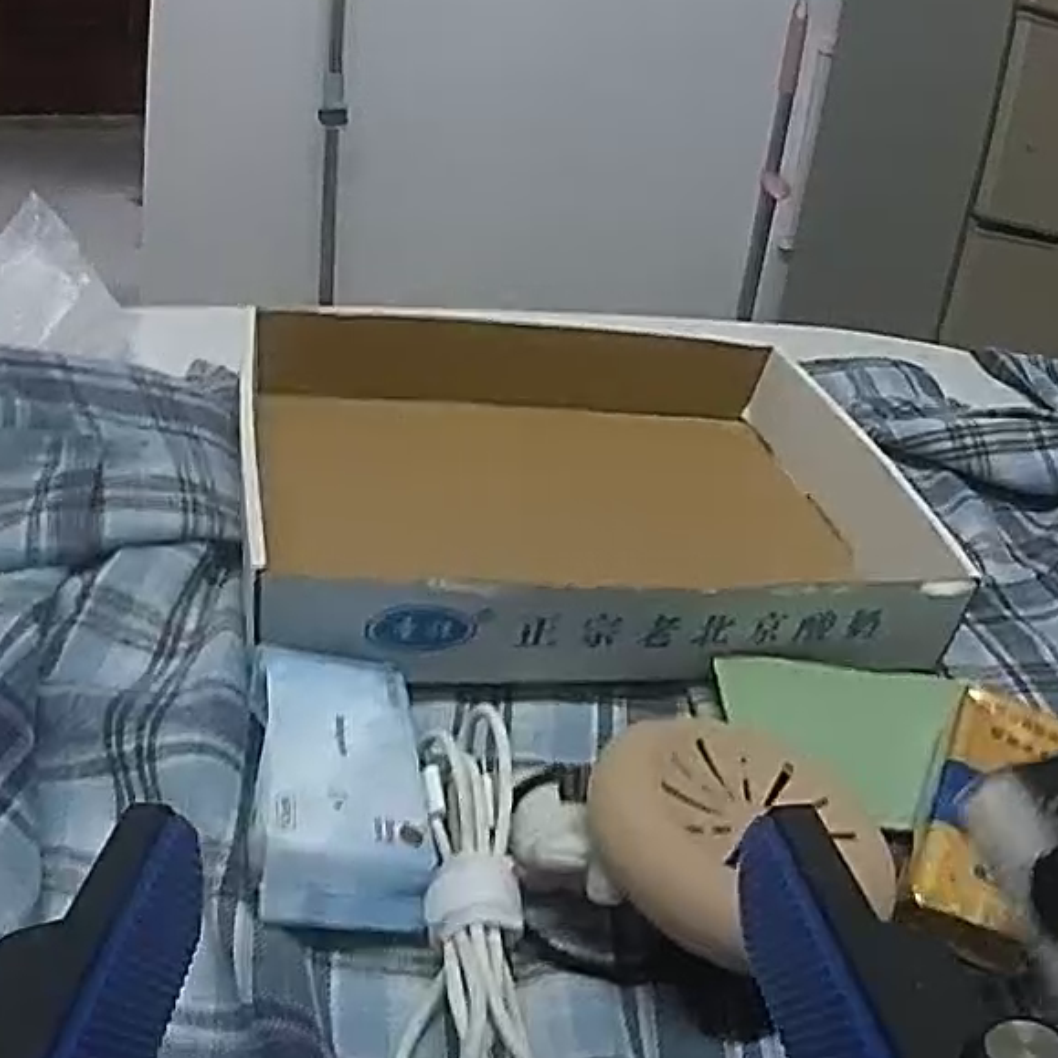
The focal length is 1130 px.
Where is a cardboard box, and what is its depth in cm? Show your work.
Location: (466, 499)
Edge pixels: (247, 493), (935, 517)
Size in the image = sqrt((935 - 247)^2 + (517 - 493)^2) = 688 px
Real size ≈ 25.5 cm
Depth = focal length * real size / size in the image = 1130 * 25.5 / 688 = 41.9 cm
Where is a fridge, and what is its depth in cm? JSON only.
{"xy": [1044, 154], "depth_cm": 107.7}
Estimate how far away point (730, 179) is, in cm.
155.3
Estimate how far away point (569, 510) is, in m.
0.43
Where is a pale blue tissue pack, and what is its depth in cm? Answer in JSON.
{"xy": [344, 821], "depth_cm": 25.3}
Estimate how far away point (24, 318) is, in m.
0.43
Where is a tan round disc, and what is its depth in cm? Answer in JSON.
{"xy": [678, 788], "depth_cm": 25.8}
